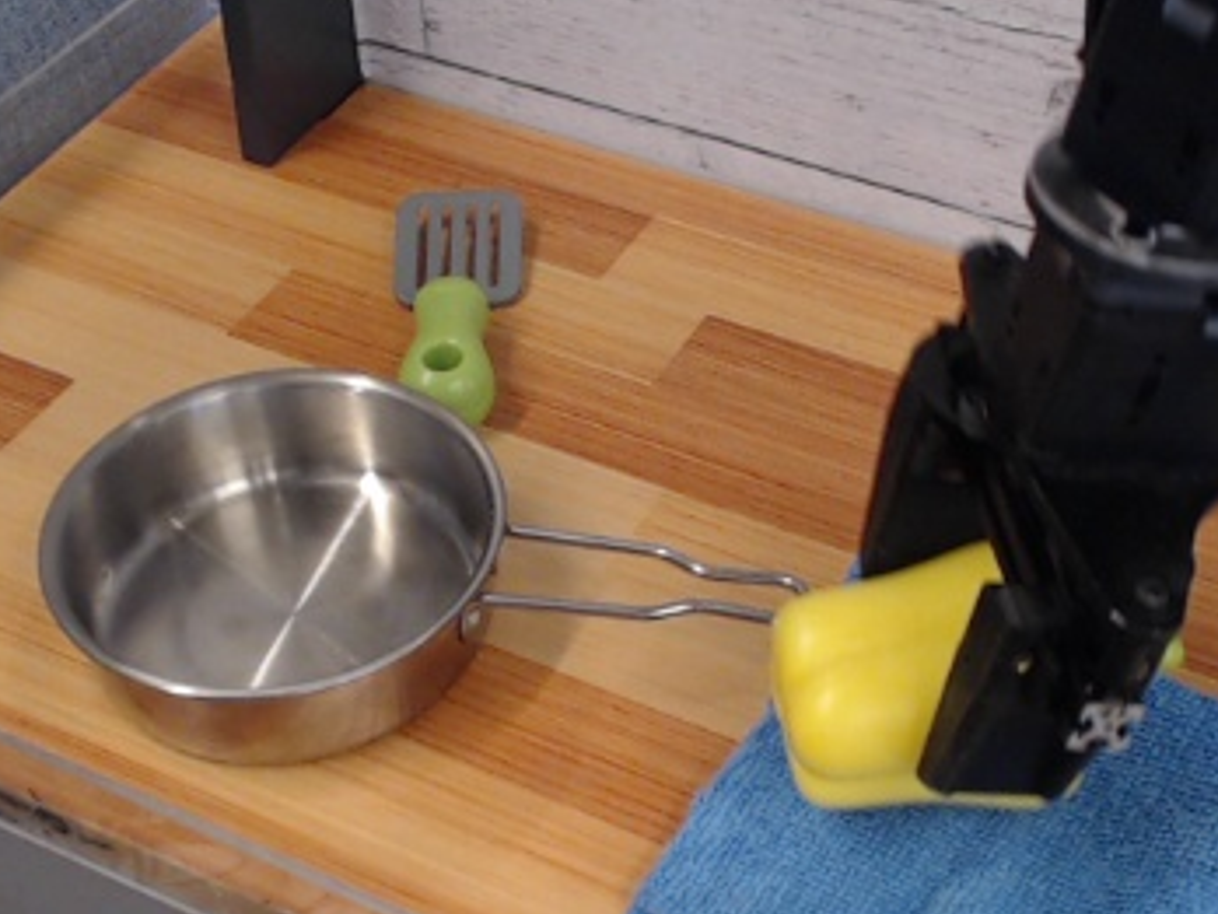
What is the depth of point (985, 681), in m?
0.348
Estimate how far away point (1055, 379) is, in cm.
33.6
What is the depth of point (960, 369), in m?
0.387
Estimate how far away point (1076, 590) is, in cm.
34.0
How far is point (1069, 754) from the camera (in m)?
0.370
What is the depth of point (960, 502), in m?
0.402
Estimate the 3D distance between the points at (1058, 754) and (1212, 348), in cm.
7.9
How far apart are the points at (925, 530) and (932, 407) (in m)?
0.030
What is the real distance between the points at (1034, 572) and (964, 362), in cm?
5.1
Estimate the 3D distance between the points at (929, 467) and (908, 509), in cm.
1.1
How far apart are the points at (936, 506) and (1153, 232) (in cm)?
9.6
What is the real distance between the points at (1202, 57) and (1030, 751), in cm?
12.5
